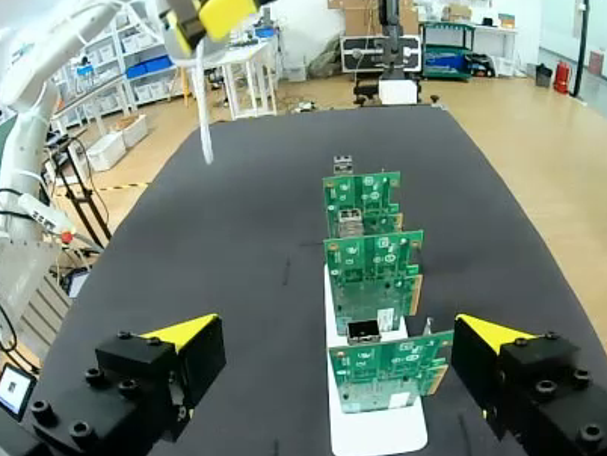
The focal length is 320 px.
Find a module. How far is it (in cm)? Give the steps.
Pixel: (375, 280)
Edges: (331, 288), (421, 278)
Apparent size = √((421 − 331)² + (288 − 278)²) = 91 px
Actual size ≈ 6.8 cm
Distance from the camera = focal length × actual size / apparent size = 320 × 6.8 / 91 = 23.9 cm
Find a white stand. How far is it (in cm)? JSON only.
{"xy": [394, 431], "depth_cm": 21.5}
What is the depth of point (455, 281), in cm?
34.6
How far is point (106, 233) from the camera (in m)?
1.357
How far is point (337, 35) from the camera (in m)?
3.692
